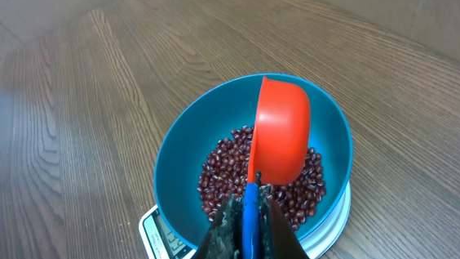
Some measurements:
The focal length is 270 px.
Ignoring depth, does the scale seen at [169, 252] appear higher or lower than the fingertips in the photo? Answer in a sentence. The scale seen at [169, 252] is lower in the photo.
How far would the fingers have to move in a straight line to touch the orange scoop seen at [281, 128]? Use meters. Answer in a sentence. The distance separating the orange scoop seen at [281, 128] from the fingertips is 0.054 m.
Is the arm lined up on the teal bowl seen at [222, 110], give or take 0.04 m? No.
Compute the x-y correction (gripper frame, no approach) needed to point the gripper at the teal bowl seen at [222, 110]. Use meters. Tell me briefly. You'd move 0.040 m left and 0.042 m down.
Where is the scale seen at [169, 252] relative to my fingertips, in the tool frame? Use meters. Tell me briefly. Move 0.092 m left, 0.167 m down and 0.115 m forward.
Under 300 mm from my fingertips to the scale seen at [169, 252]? Yes.
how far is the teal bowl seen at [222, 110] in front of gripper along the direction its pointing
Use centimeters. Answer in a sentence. For the fingertips to be even with the teal bowl seen at [222, 110], the arm must advance 19.0 cm.
